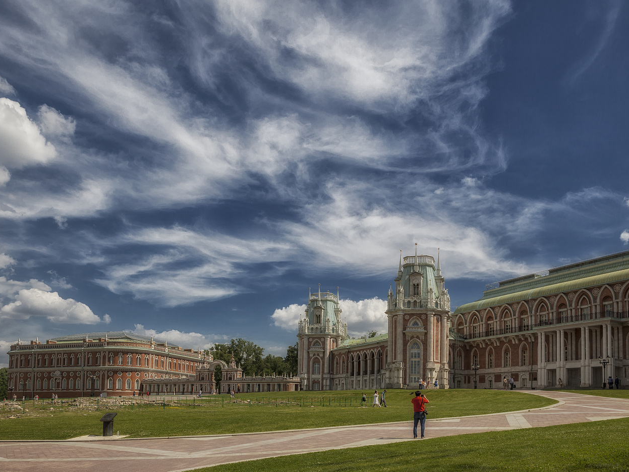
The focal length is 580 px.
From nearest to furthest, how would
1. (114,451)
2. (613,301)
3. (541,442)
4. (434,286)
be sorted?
(541,442)
(114,451)
(613,301)
(434,286)

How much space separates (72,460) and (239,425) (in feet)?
33.0

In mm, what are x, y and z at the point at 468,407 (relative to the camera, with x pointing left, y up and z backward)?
(-9260, -10258, -34939)

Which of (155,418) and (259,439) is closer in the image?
(259,439)

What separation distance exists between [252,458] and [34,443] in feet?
32.7

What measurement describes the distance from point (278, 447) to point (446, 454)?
636 cm

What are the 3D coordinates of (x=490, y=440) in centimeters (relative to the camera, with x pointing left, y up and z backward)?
(-506, -589, -1678)

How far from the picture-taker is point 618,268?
216 feet

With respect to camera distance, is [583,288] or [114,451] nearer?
[114,451]

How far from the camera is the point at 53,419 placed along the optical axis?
111ft

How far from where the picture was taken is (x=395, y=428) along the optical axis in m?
23.8

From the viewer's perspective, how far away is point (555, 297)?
70596 millimetres

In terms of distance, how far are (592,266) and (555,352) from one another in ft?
37.2

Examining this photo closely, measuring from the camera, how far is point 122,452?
61.9ft

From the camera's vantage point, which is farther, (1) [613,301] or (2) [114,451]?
(1) [613,301]

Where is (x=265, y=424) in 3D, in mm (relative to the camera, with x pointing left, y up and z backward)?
(2252, -8607, -26600)

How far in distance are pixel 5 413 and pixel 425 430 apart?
32.9 m

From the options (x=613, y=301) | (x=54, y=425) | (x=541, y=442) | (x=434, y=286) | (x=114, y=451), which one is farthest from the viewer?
(x=434, y=286)

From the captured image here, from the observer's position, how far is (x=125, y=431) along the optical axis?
81.1 ft

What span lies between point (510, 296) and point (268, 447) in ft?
212

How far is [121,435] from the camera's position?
23.2 meters

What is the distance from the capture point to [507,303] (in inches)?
3058

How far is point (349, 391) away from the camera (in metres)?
70.4
